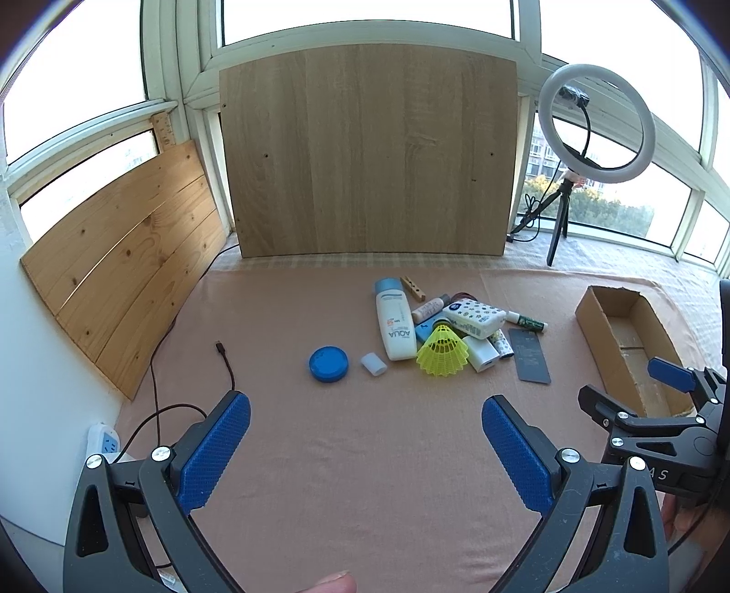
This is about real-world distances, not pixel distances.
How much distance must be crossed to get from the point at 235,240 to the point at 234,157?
226 mm

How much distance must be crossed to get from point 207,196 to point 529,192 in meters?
0.747

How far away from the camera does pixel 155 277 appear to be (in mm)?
378

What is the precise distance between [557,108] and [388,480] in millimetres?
716

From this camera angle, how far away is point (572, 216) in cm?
60.7

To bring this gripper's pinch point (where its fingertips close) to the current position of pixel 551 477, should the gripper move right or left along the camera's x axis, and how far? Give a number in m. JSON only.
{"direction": "right", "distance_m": 0.052}

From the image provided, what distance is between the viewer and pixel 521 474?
0.069 metres

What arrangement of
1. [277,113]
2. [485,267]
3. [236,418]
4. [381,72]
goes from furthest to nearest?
1. [485,267]
2. [277,113]
3. [381,72]
4. [236,418]

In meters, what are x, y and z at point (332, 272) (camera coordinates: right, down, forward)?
(-0.061, -0.069, 0.504)

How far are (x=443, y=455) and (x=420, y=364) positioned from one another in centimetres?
11.6

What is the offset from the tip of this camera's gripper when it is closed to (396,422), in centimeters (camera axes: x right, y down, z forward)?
(3.4, 9.2, 16.9)

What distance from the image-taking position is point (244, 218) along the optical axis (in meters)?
0.507

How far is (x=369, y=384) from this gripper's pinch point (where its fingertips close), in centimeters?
21.4

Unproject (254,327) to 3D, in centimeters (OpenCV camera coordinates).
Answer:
(-17.2, 2.7, 41.0)

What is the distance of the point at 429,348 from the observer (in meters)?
0.329

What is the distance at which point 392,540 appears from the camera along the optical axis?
203 millimetres

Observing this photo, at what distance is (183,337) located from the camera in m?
0.396

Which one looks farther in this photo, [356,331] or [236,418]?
[356,331]

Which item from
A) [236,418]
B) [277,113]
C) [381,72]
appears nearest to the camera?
[236,418]

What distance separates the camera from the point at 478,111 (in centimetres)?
37.5

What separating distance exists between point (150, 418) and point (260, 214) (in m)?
0.412

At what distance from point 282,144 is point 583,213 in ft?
2.654

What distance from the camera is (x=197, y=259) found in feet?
1.653

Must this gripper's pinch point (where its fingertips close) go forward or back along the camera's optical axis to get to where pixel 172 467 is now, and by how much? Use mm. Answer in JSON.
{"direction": "back", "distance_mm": 74}

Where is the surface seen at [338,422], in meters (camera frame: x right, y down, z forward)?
(-0.031, 0.128, 0.302)

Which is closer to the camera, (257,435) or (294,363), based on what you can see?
(257,435)
